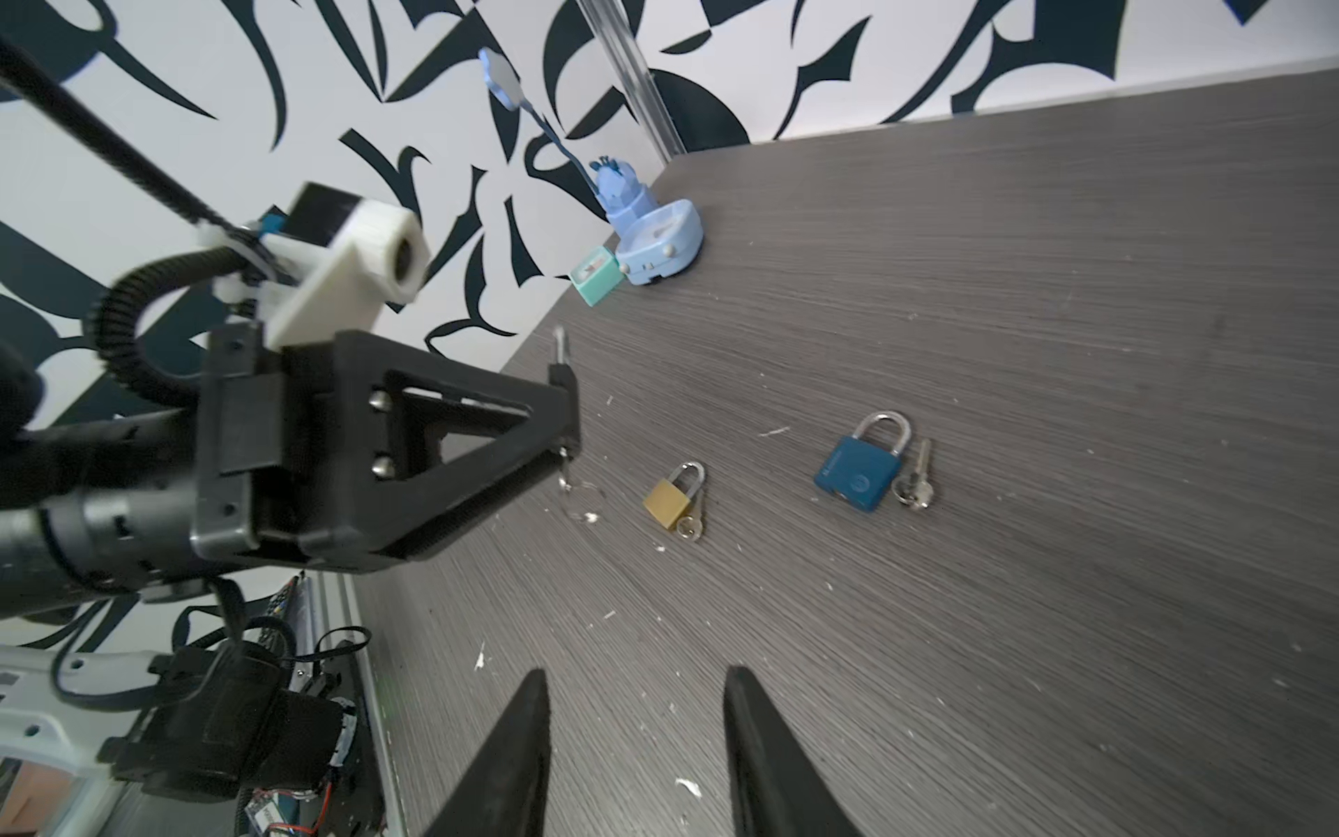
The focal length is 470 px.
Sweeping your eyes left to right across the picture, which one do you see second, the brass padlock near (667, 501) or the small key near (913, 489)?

The small key.

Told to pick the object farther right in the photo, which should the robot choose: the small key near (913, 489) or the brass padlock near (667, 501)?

The small key.

